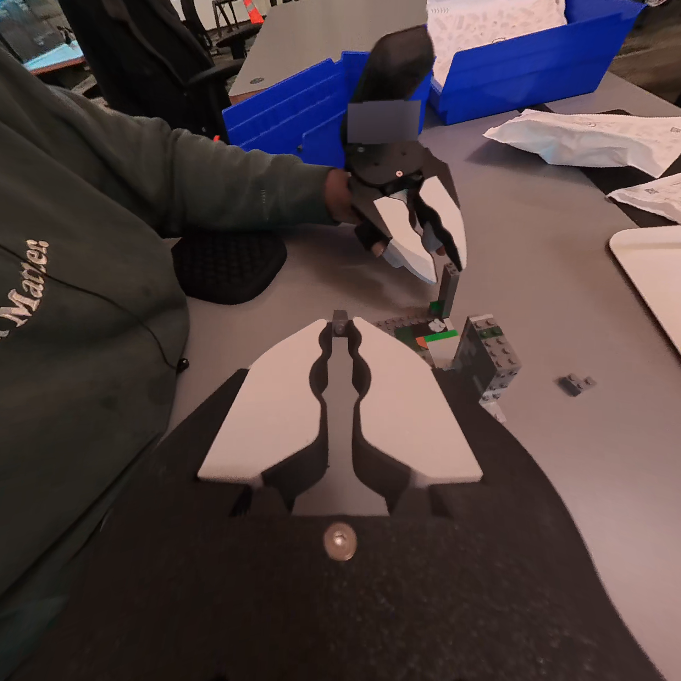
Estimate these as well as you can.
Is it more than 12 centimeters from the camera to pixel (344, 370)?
yes
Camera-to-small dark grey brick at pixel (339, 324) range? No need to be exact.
The estimated depth of the small dark grey brick at pixel (339, 324) from the camera is 14 centimeters.
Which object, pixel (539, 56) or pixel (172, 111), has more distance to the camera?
For pixel (539, 56) versus pixel (172, 111), the deeper object is pixel (172, 111).
